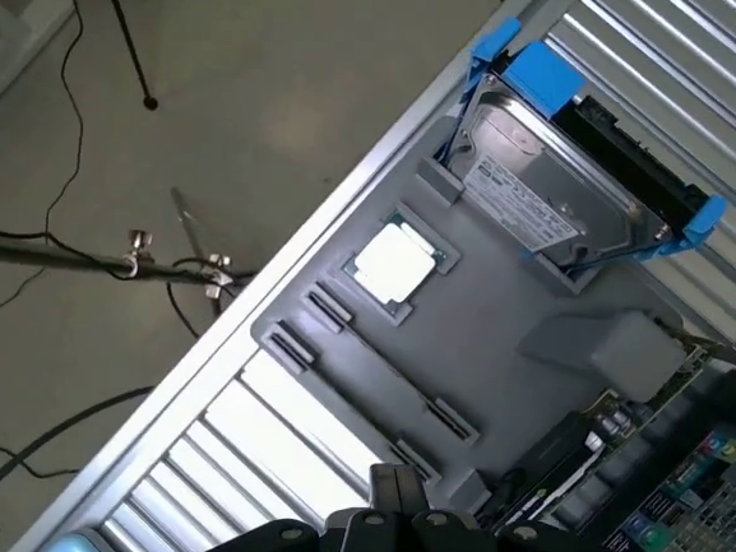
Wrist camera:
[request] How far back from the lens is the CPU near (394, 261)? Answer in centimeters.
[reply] Along the camera's viewing axis, the CPU near (394, 261) is 33 cm out.
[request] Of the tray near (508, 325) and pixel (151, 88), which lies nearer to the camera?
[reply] Between the tray near (508, 325) and pixel (151, 88), the lens is nearest to the tray near (508, 325).
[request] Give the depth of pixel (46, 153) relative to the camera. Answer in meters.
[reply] Measured from the camera, pixel (46, 153) is 1.26 m away.
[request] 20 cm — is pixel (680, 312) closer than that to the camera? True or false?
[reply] False
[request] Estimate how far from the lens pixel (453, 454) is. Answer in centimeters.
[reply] In camera coordinates, pixel (453, 454) has a depth of 33 cm.
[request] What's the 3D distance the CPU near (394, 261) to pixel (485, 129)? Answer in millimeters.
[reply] Straight-line distance, the CPU near (394, 261) to pixel (485, 129): 120 mm.
